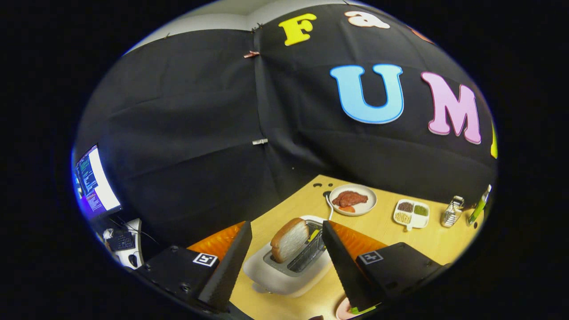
Between the spot at 230,239 and the spot at 394,122, how far is it? [centimeters] Format: JSON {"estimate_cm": 64.5}
The spot at 310,245 — depth? [centimeters] Format: JSON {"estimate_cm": 21.6}
the depth at the spot at 332,126? [centimeters] Format: JSON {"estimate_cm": 65.0}
What's the depth to the spot at 394,122? [centimeters] Format: JSON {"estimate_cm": 44.7}
depth of the spot at 330,134
[centimeters] Format: JSON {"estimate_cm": 67.8}
Give the depth of the spot at 397,136 relative to the camera. [centimeters] Format: JSON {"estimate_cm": 46.2}
Does the spot at 230,239 appear closer to the camera than the spot at 375,208 in this picture? Format: JSON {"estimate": true}
